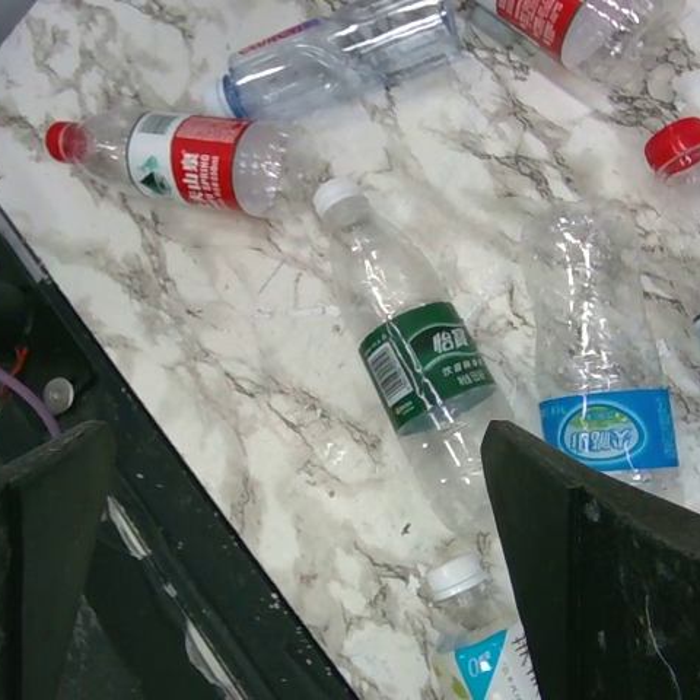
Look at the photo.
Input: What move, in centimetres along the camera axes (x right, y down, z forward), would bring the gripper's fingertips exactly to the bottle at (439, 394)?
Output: (6.9, 0.3, 18.8)
